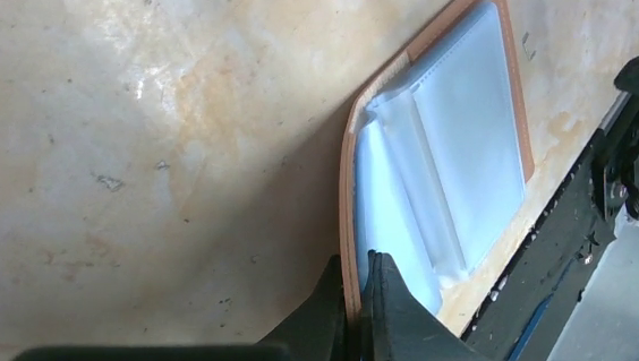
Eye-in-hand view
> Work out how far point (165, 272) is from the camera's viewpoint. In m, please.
~0.12m
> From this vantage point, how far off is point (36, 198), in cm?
~10cm
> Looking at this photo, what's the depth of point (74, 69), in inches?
~4in
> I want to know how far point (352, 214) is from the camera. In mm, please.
~139mm
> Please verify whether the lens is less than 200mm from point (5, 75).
Yes
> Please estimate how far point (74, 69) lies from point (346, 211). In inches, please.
~3in
